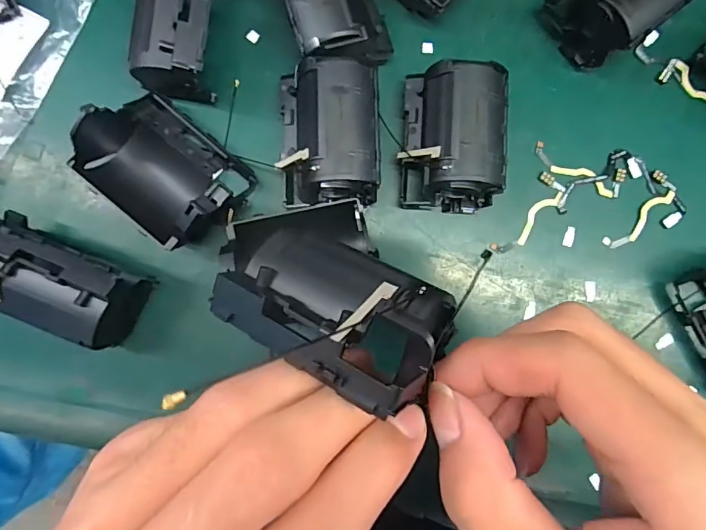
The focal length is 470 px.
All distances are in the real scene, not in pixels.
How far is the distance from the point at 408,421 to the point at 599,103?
8.63 inches

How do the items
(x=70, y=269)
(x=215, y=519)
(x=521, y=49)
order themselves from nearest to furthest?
(x=215, y=519)
(x=70, y=269)
(x=521, y=49)

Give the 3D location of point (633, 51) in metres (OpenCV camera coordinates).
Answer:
(0.164, -0.125, 0.254)

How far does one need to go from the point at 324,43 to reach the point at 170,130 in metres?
0.092

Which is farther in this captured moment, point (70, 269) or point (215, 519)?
point (70, 269)

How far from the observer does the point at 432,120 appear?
22.7 cm

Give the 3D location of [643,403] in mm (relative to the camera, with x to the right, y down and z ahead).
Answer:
(72, 34, 113)

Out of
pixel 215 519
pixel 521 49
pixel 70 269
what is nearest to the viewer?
pixel 215 519

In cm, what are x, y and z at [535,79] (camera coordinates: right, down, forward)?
(10.5, -10.6, 25.3)

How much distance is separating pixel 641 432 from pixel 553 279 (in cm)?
15.6

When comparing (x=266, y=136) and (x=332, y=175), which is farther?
(x=266, y=136)

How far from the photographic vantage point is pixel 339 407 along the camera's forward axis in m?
0.127

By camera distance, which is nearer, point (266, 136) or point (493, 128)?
point (493, 128)

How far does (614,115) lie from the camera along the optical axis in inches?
9.99

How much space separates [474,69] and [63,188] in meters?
0.216

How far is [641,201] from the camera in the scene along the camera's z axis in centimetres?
25.3

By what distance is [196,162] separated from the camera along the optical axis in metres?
0.246

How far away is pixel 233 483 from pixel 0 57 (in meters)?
0.254

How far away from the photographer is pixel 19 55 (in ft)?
0.819

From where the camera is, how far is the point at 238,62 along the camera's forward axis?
0.254 metres

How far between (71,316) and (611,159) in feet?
0.927

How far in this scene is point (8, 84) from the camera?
0.249m

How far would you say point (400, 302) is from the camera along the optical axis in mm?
141
